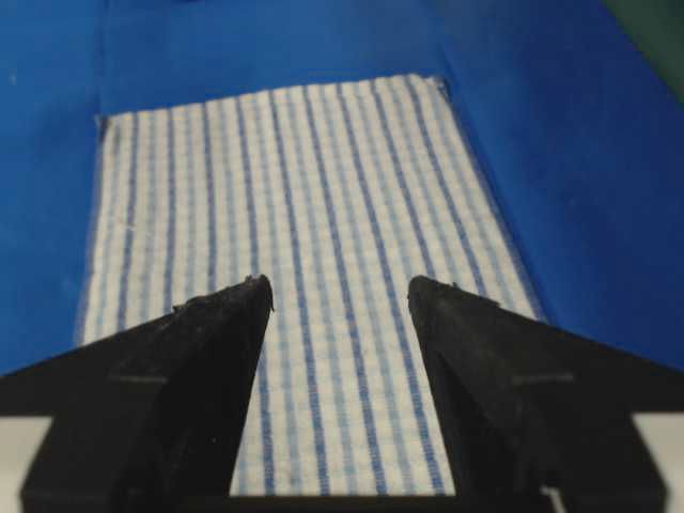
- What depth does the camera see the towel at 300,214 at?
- About 45.2 cm from the camera.
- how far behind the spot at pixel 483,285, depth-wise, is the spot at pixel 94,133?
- Around 9.8 cm, I think.
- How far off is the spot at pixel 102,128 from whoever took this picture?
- The depth is 51.0 cm.
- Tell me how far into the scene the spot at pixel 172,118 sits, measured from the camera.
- The spot at pixel 172,118 sits about 51.8 cm away.
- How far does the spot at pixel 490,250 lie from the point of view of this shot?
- Depth: 42.7 cm.
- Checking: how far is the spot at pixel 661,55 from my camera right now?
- 54.1 cm, roughly.
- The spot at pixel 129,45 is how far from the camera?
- Roughly 58.1 cm.
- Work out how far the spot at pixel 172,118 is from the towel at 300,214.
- Around 14.1 cm, point to point.
